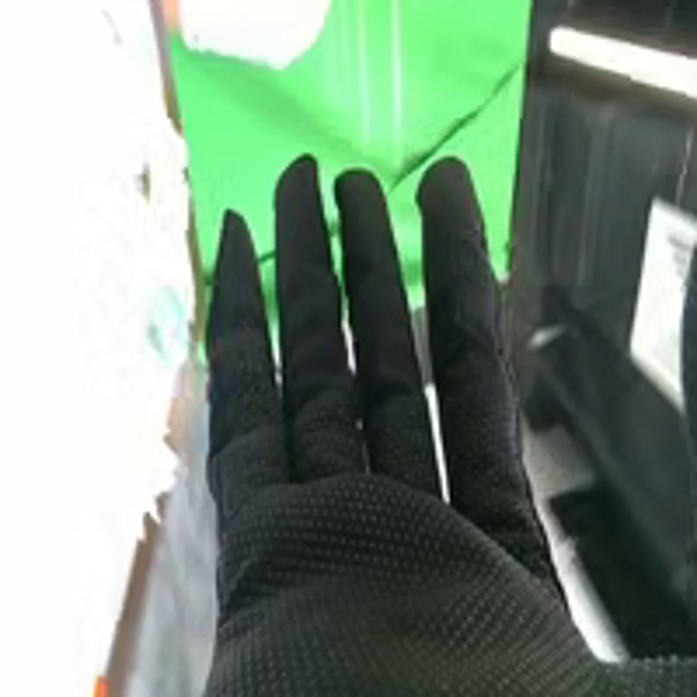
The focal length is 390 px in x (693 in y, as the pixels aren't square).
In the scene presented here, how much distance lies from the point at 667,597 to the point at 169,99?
2.245 m

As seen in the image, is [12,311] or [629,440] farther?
[629,440]

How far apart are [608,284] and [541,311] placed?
43.8cm

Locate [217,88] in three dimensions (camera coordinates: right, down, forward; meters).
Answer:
(-0.369, -0.413, 1.108)

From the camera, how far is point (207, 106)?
111.6 centimetres

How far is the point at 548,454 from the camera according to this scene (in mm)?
2274

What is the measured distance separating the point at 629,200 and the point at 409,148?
3.575 ft

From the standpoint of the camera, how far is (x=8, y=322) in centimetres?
17.8

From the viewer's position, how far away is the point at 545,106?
201.6cm

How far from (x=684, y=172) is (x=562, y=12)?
0.741 metres

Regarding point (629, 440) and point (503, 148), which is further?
point (629, 440)

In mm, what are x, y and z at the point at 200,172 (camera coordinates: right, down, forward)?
(-434, -290, 1153)

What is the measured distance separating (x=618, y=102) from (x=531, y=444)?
44.79 inches

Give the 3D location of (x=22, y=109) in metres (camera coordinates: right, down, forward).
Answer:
(-0.161, -0.066, 0.195)

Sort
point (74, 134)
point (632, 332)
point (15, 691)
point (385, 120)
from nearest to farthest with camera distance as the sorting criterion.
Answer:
point (15, 691) → point (74, 134) → point (385, 120) → point (632, 332)

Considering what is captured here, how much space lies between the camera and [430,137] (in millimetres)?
1218

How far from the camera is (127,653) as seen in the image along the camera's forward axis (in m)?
0.252

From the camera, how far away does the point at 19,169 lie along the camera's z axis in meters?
0.190

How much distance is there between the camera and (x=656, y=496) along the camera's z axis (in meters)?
1.721

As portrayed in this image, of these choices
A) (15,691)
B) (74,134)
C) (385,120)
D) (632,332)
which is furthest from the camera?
(632,332)

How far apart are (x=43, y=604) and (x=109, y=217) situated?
0.143m

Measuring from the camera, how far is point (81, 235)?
0.773ft

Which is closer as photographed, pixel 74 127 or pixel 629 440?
pixel 74 127
